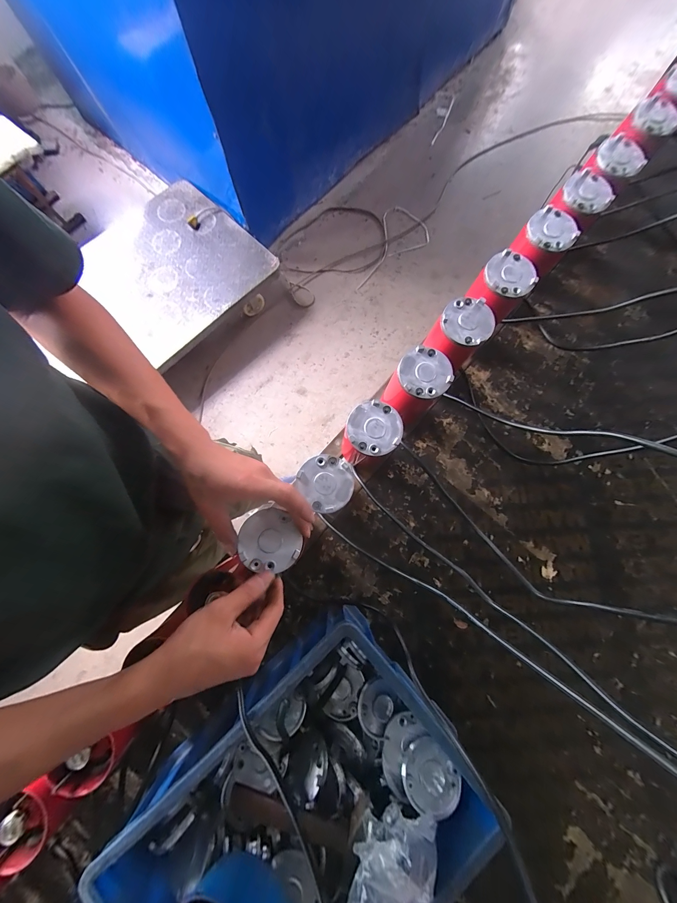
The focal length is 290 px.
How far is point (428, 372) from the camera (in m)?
0.408
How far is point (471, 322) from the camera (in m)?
0.419
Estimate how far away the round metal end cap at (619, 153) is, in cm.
48.8
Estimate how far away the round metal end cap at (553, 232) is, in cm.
45.6
